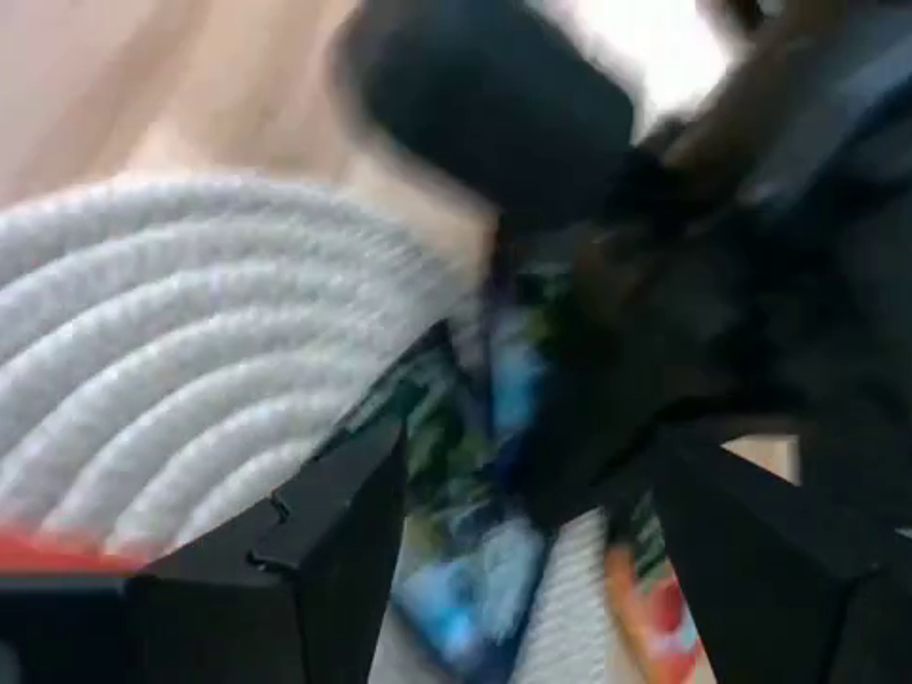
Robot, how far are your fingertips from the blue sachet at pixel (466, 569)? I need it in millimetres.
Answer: 55
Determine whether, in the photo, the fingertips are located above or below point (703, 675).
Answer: above
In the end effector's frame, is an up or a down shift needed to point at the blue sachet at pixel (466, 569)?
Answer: down
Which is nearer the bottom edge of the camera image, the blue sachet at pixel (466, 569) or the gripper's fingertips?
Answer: the blue sachet at pixel (466, 569)
